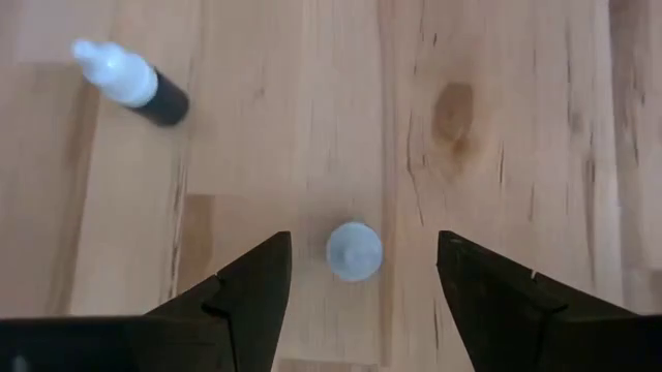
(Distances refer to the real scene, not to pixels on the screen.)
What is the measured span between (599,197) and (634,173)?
0.018 m

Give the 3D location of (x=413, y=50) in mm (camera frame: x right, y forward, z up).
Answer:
(33, 144, 60)

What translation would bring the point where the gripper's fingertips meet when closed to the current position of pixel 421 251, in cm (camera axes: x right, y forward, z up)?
(2.3, 2.3, -0.7)

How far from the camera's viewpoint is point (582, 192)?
133 millimetres

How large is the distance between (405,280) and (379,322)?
0.064 ft

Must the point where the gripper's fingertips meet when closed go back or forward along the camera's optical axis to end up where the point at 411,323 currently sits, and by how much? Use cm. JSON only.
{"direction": "forward", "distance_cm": 2.0}

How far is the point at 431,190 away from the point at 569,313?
0.081m

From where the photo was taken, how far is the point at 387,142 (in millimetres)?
139

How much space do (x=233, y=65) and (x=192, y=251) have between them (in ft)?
0.267

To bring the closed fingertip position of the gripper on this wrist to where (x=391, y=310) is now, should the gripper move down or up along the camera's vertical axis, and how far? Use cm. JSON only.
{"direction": "down", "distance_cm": 2.9}

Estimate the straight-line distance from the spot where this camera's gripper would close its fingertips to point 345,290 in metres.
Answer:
0.032

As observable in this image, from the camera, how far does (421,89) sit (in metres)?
0.141

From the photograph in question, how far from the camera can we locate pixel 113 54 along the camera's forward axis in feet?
0.344

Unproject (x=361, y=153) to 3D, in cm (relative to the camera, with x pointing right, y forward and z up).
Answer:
(1.0, 13.9, 1.4)

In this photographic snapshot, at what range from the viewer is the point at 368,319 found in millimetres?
129

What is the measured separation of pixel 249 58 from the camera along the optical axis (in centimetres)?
14.6

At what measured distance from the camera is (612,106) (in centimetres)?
13.7

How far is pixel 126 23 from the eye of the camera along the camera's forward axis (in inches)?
5.93

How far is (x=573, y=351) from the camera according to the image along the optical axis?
5.3 cm

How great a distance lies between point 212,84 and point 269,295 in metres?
0.104

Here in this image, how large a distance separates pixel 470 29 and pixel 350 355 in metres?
0.145

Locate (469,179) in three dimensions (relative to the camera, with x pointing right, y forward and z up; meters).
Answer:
(0.054, 0.135, 0.003)
